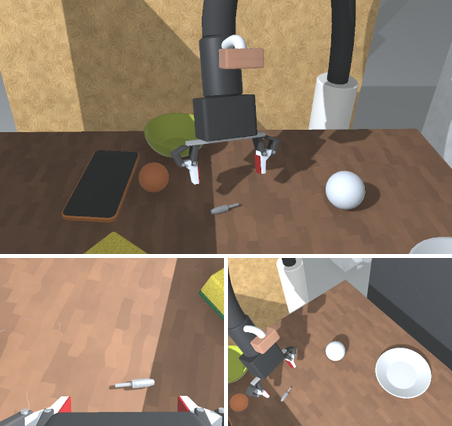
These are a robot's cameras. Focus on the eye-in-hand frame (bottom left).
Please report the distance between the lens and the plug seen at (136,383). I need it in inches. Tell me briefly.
Approximately 7.3 inches.
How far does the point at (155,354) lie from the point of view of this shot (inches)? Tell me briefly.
Somewhere near 8.0 inches.
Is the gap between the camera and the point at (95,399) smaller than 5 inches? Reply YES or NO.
NO
